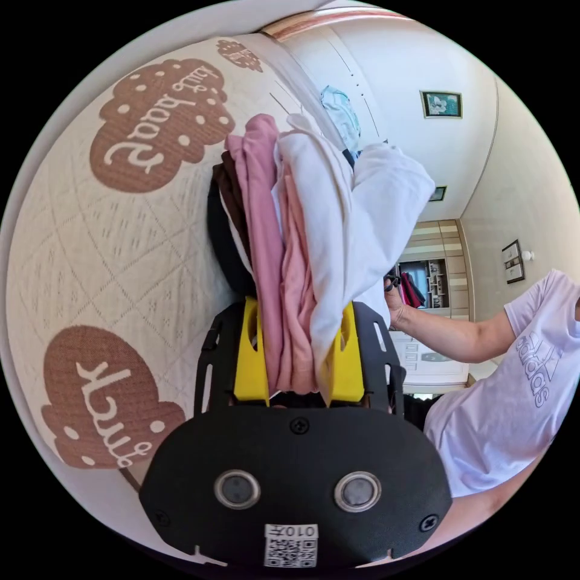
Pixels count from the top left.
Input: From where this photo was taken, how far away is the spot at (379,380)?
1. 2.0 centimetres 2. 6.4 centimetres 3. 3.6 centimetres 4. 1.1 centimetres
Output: 2
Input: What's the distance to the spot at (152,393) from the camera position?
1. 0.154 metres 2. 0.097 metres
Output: 2
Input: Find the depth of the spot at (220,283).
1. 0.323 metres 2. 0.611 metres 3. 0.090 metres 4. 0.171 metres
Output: 4
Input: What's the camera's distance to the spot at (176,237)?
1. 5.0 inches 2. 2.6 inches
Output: 1
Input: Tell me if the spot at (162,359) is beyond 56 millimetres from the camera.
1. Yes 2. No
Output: 1
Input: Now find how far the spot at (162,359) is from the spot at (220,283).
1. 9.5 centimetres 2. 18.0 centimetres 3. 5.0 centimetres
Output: 1
